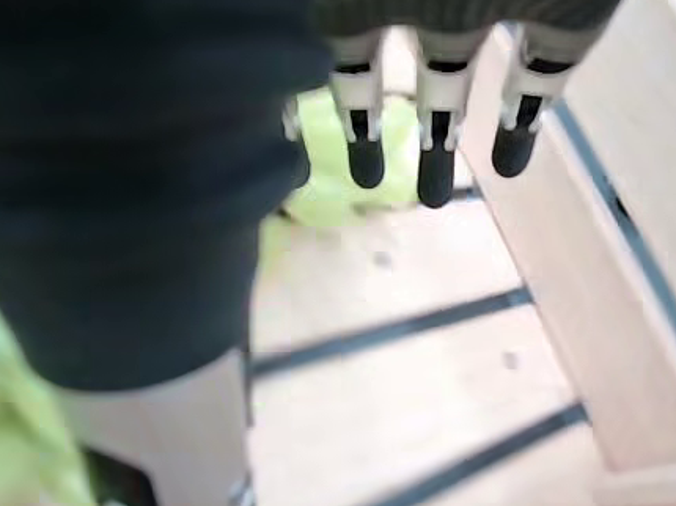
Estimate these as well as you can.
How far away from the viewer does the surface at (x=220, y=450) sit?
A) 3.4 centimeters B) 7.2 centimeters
B
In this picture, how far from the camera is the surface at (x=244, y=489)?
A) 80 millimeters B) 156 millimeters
A
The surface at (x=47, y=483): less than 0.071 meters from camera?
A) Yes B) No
B
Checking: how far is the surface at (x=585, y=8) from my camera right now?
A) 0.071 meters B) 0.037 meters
A
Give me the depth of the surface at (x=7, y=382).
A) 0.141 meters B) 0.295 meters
A
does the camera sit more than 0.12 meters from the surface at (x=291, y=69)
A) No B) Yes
A
